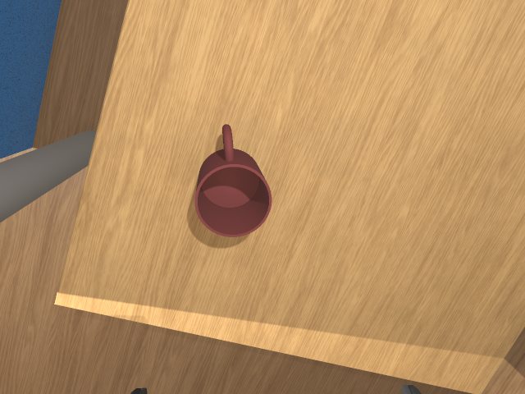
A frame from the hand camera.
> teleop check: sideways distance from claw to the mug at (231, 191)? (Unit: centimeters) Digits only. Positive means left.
4.9
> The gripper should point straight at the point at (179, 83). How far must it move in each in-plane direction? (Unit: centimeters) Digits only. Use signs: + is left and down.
(10.9, -9.7)
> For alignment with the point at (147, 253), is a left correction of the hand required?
yes
